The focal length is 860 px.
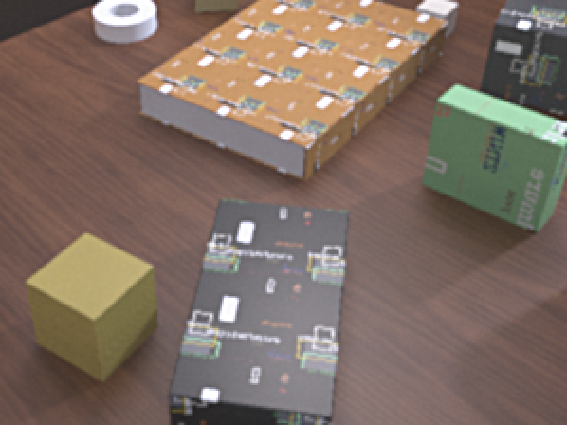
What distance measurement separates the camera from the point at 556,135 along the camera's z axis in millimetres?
584

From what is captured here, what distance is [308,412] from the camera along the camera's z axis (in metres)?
0.45

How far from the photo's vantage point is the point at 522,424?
1.622 feet

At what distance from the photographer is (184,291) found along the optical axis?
22.05 inches

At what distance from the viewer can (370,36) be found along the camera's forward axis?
30.34 inches

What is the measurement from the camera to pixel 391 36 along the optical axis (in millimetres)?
771

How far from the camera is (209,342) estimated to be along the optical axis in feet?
1.58

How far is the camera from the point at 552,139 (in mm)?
580
